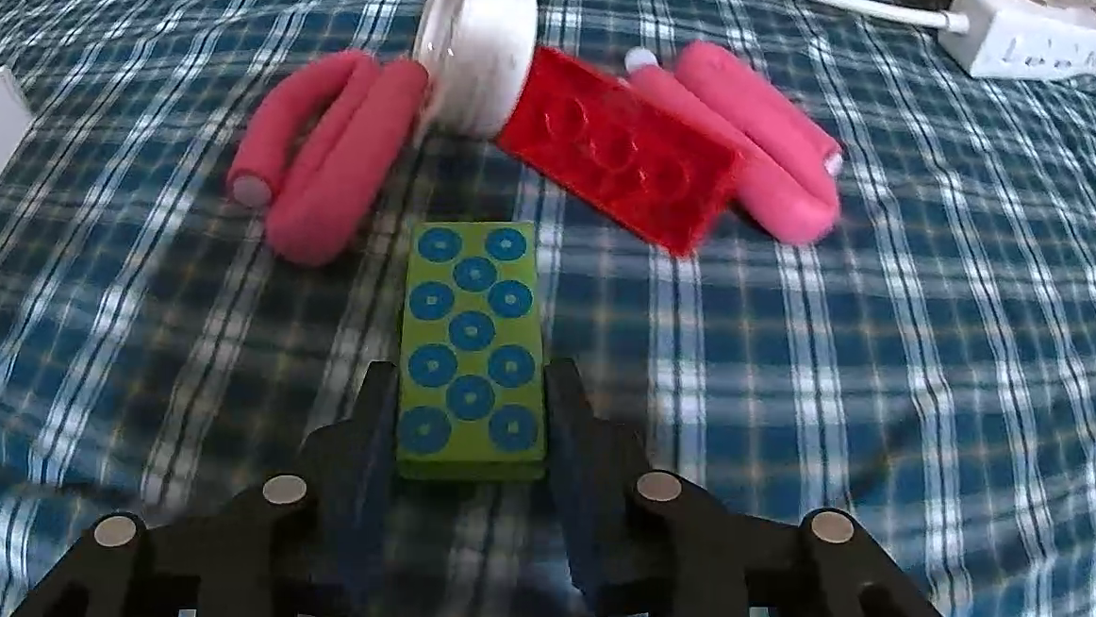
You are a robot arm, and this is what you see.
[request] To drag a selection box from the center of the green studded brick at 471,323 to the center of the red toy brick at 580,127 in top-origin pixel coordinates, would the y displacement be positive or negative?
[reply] negative
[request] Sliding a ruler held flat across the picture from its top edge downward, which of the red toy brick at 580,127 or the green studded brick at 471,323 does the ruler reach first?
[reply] the red toy brick
